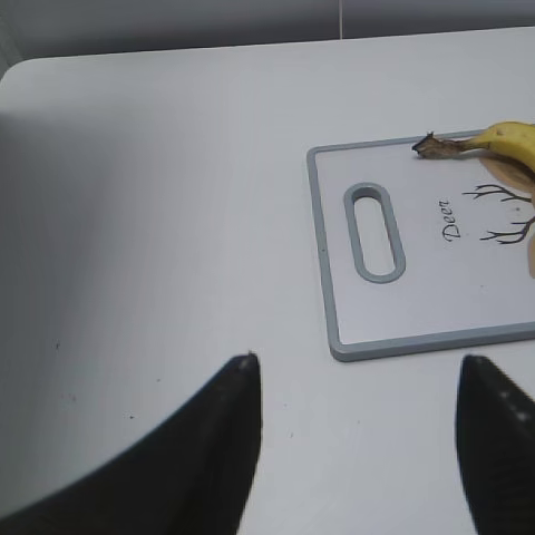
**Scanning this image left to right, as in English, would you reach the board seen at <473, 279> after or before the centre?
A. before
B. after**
B. after

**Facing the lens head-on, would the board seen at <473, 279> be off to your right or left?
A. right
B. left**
B. left

